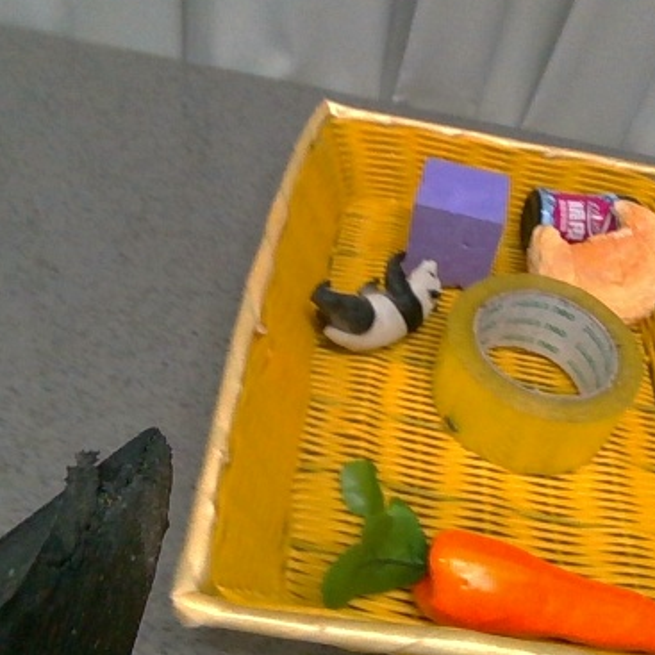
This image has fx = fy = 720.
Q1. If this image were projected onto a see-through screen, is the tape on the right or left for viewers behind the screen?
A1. left

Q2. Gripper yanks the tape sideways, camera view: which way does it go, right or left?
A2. left

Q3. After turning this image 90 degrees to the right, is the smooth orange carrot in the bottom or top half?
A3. bottom

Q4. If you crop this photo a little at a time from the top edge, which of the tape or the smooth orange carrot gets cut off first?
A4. the tape

